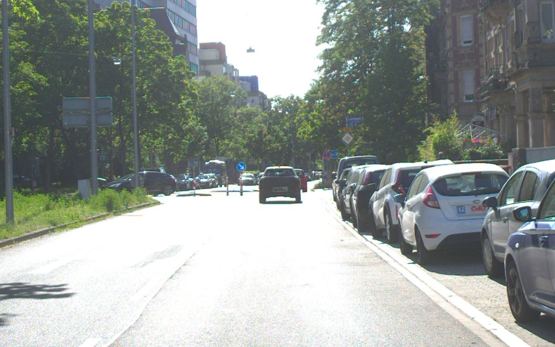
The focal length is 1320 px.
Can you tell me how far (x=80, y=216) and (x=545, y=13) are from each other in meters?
18.9

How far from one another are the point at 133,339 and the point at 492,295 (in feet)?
16.8

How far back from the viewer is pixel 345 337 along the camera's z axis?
1138 centimetres

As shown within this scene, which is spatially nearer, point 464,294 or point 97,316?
point 97,316

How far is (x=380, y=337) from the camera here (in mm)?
11422

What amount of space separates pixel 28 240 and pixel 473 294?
12.7 m

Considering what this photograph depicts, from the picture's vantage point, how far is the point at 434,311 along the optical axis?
13.6m

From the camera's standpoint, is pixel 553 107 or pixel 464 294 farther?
pixel 553 107

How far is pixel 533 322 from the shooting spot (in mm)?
12412

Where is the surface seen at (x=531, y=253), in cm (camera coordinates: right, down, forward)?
(231, 72, 1194)

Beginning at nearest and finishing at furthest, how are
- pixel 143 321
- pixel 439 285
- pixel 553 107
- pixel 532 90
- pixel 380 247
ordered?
pixel 143 321
pixel 439 285
pixel 380 247
pixel 553 107
pixel 532 90

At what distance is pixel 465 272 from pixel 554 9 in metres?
28.7

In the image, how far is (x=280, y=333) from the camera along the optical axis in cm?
1167

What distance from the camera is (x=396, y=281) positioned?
16.9 meters

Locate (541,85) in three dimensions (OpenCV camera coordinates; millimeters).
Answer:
(8904, -2943, 44397)

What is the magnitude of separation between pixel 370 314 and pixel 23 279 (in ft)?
19.0

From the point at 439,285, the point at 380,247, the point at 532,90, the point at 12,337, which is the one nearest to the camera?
the point at 12,337

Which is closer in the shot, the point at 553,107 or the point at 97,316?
the point at 97,316

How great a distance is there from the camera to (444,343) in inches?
438

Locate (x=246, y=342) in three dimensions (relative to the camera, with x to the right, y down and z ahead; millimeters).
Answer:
(-267, 1423, 11110)

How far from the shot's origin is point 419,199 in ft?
69.3

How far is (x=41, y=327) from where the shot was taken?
12.3 metres

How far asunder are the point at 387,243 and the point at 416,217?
10.5 ft
